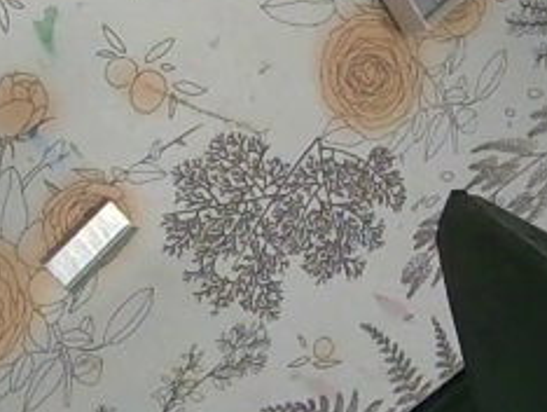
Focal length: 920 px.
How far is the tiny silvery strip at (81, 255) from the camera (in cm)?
25.7
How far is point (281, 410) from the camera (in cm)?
28.9
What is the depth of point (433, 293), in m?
0.310
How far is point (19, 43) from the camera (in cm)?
25.6
